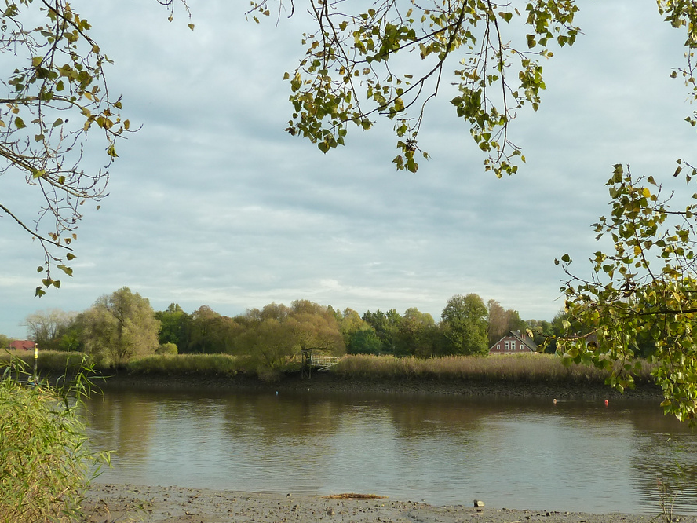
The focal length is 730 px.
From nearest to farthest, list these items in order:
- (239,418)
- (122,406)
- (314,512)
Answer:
(314,512) < (239,418) < (122,406)

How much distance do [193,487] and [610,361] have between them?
12543mm

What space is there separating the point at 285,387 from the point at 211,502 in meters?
48.1

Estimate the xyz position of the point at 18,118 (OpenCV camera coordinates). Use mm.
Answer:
(-2472, -1059, 5636)

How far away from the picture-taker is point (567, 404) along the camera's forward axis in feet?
147

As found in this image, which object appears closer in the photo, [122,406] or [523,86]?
[523,86]

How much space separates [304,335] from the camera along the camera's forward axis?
62.9 meters

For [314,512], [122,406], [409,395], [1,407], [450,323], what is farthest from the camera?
[450,323]

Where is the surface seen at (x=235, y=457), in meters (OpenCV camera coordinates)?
(-3.35, 5.82, 21.33)

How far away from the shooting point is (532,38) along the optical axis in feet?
20.7

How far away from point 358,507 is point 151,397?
39.8m

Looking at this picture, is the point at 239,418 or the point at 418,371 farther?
the point at 418,371

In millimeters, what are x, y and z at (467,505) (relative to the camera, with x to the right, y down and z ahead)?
(2416, 4949, 14372)

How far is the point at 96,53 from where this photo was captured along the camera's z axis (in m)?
5.86

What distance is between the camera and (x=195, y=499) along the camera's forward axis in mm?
14238

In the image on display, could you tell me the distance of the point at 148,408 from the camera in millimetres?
39889

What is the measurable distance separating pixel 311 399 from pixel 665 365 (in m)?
45.9

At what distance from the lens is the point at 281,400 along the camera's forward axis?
4971 centimetres

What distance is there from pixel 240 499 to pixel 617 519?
23.5 ft

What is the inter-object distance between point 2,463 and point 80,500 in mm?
1152

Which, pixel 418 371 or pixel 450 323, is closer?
pixel 418 371

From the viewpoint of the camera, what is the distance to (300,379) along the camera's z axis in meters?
62.4

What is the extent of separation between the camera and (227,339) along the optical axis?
6844cm
